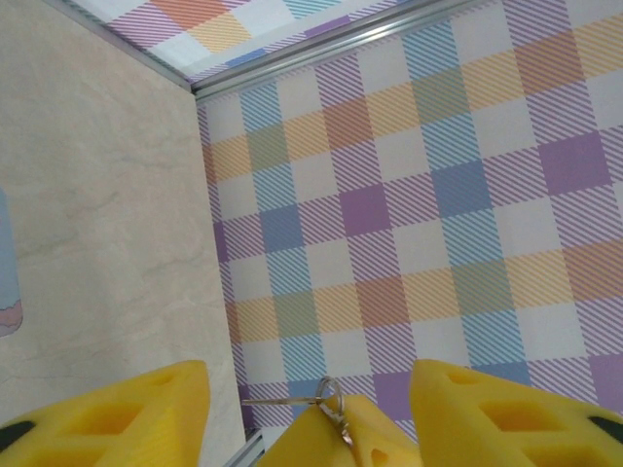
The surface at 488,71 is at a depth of 673 mm.
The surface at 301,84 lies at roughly 787 mm from the camera.
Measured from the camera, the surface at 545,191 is 637 mm away.
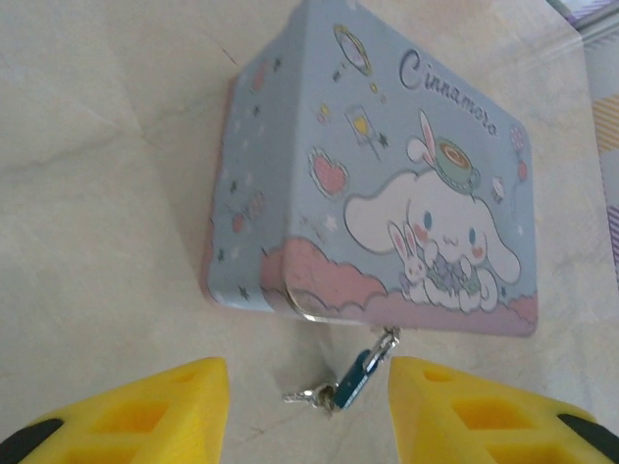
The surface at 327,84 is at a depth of 139 mm.
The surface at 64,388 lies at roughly 141 mm from the camera.
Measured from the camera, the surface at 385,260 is 147 mm away.
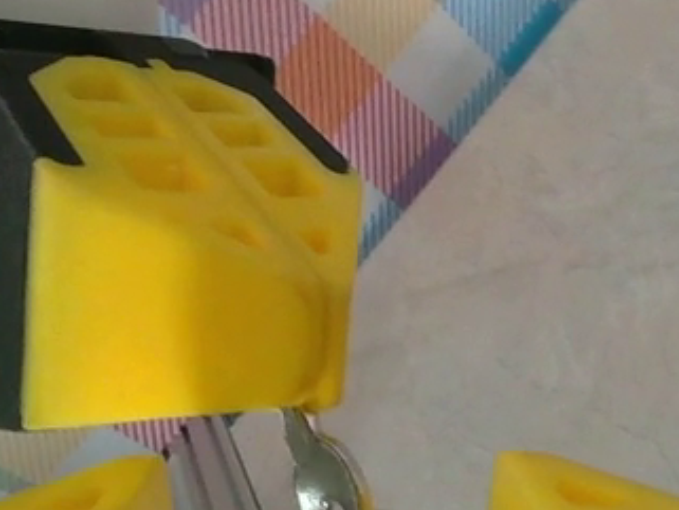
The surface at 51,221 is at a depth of 95 mm.
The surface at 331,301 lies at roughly 97 mm from the camera.
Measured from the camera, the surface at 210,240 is 95 mm away.
